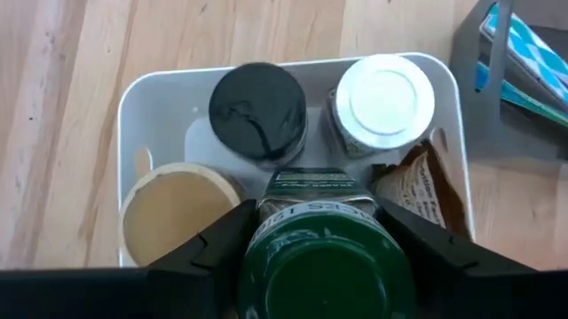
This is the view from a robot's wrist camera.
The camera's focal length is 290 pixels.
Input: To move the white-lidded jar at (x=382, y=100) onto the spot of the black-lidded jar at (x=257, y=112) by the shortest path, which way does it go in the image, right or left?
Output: left
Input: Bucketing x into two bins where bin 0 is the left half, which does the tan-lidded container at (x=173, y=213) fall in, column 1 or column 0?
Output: column 0
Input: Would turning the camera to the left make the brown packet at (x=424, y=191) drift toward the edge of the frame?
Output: yes
